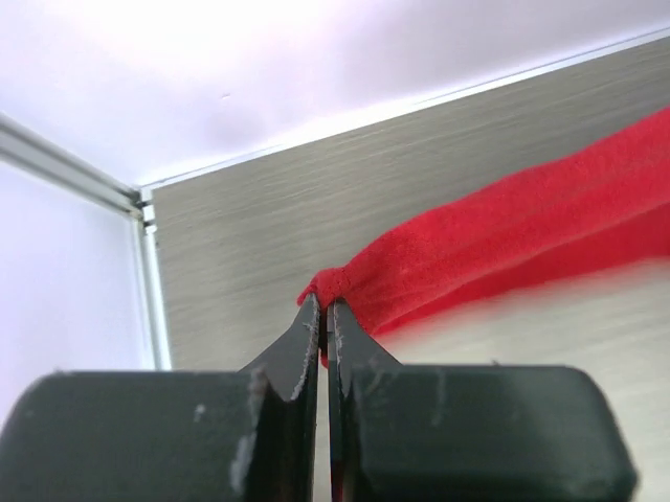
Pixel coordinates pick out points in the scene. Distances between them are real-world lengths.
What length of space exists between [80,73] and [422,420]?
44.4cm

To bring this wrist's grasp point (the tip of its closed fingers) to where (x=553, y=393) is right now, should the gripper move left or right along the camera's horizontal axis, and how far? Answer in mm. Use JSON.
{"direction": "right", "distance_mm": 21}

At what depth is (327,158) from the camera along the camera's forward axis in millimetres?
527

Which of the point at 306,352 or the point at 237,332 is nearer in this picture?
the point at 306,352

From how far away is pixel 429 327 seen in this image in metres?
0.46

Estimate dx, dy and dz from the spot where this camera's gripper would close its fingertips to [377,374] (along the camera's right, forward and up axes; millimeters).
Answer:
(7, -115, 8)

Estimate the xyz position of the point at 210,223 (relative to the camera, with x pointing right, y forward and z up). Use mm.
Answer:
(-162, 532, 39)

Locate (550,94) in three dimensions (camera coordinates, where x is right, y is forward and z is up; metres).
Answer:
(0.262, 0.499, 0.195)

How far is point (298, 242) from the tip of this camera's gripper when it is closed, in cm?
36.2

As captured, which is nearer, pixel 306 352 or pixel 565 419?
pixel 565 419

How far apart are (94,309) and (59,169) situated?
161mm

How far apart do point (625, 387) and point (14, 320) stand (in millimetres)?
594

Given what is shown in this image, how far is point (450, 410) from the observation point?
3.2 centimetres

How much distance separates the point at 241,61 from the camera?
15.60 inches

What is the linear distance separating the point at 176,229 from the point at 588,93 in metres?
0.54

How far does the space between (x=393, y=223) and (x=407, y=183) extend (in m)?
0.05

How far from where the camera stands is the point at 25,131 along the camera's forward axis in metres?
0.41

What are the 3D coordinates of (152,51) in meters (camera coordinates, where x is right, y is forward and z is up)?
(-0.163, 0.360, 0.179)

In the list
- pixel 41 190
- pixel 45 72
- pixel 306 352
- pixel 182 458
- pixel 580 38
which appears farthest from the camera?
pixel 580 38

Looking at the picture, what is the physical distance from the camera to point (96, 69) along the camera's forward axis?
1.198 feet

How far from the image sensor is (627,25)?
18.94 inches

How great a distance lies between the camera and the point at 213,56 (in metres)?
0.38

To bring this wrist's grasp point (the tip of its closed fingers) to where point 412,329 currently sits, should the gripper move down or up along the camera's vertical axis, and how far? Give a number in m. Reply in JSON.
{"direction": "down", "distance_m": 0.068}

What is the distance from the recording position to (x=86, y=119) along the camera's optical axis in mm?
422

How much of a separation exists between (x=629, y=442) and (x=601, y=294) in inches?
5.86

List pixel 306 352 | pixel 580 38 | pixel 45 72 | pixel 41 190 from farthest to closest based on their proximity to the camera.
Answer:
pixel 580 38 → pixel 41 190 → pixel 45 72 → pixel 306 352

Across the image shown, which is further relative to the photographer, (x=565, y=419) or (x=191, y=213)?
(x=191, y=213)
